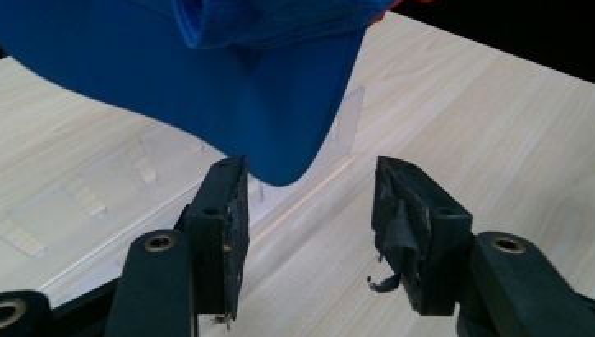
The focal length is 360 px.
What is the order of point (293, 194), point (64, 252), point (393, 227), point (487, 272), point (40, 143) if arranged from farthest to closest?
1. point (40, 143)
2. point (293, 194)
3. point (64, 252)
4. point (393, 227)
5. point (487, 272)

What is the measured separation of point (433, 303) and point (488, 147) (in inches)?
11.00

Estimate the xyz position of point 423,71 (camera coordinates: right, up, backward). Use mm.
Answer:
(137, 106, -395)

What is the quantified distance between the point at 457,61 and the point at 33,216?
1.383ft

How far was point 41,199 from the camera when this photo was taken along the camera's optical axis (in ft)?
0.61

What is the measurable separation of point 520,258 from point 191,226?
0.06 m

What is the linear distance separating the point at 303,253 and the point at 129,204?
0.400 feet

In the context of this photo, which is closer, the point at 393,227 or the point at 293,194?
the point at 393,227

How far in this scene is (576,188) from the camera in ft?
0.95

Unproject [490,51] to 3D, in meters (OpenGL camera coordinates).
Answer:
(0.227, 0.138, -0.428)

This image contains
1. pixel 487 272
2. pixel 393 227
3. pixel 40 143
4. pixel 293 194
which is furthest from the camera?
pixel 40 143

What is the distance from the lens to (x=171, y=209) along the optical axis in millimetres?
259

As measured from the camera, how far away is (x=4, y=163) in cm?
28.8

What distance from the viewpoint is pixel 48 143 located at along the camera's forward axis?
0.999 feet

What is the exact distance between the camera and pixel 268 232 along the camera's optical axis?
25.3 centimetres

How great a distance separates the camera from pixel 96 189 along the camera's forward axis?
20.7 centimetres

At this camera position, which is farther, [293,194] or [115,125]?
[115,125]

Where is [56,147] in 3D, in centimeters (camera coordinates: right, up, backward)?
(-21.1, 1.9, -30.2)

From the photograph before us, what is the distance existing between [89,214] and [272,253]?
118 millimetres

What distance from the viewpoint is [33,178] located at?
279 millimetres

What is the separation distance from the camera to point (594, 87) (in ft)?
1.26

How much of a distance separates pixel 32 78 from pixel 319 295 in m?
0.38

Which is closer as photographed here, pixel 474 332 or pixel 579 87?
pixel 474 332
